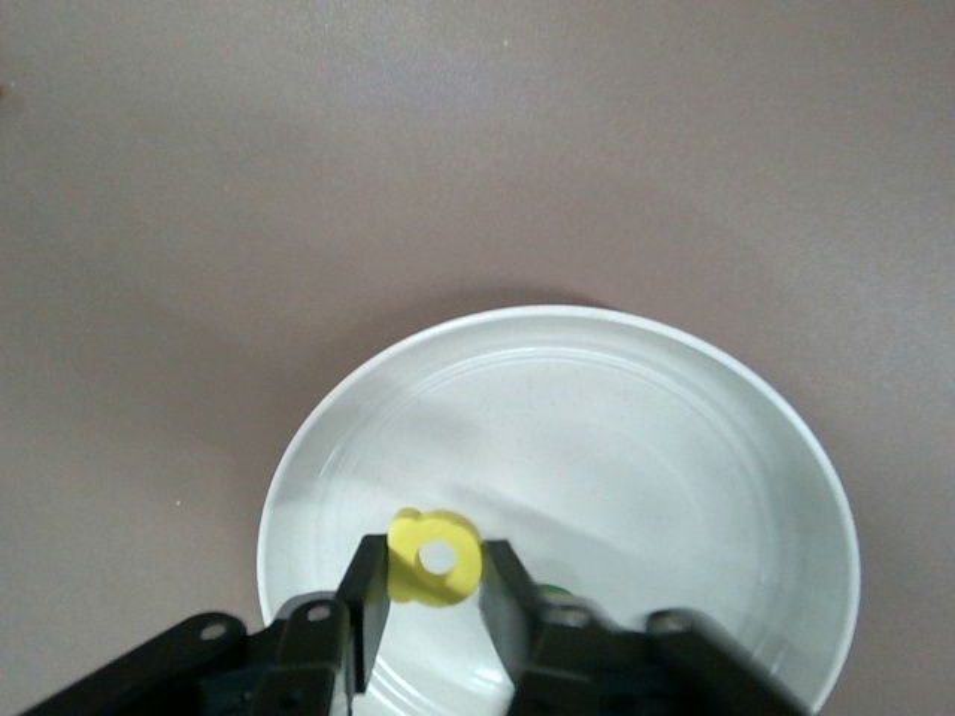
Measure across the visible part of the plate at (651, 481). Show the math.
True size ≈ 17.8 cm
Edges: (291, 442), (853, 532)
Size in pixels = sqrt((853 - 291)^2 + (532 - 442)^2) = 569 px
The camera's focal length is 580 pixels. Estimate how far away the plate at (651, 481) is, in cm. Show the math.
Distance = focal length * true size / size in pixels = 580 * 17.8 / 569 = 18.1 cm
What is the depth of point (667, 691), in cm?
9.5
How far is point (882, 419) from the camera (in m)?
0.195
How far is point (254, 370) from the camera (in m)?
0.211
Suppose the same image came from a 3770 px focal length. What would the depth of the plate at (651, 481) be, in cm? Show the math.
Distance = focal length * true size / size in pixels = 3770 * 17.8 / 569 = 117.9 cm
